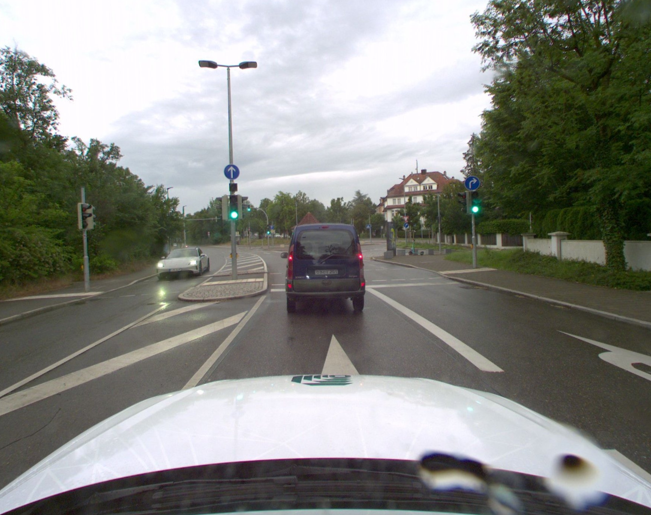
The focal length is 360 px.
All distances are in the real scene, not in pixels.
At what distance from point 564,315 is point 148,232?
32189 mm

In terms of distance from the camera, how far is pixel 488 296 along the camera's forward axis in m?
9.10

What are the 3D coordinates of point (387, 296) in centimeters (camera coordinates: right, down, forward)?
(155, 95, 925)

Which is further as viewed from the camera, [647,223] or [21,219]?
[21,219]

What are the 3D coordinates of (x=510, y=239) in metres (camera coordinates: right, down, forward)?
(18.13, -1.87, 36.11)

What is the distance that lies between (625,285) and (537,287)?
5.90ft

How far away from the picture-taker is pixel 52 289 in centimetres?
1494

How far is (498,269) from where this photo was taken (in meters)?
14.3

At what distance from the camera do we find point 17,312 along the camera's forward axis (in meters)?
8.97

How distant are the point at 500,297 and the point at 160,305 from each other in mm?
8394

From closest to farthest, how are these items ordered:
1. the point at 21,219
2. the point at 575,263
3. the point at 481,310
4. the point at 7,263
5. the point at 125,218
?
the point at 481,310 < the point at 575,263 < the point at 7,263 < the point at 21,219 < the point at 125,218

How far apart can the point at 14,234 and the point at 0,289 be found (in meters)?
2.05

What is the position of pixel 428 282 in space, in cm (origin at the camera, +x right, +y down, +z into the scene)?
(333, 76, 1189)

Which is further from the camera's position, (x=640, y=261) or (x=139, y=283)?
(x=139, y=283)

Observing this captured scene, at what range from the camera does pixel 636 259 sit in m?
9.65

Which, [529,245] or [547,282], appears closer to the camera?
[547,282]

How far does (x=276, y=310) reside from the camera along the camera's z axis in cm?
730

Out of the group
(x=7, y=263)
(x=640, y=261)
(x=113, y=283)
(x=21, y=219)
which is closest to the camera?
(x=640, y=261)

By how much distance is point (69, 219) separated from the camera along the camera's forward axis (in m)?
21.5

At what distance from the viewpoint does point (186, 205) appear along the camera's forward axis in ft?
203

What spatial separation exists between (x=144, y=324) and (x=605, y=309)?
8695mm

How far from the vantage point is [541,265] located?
41.0 feet

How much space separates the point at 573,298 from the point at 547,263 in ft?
16.0
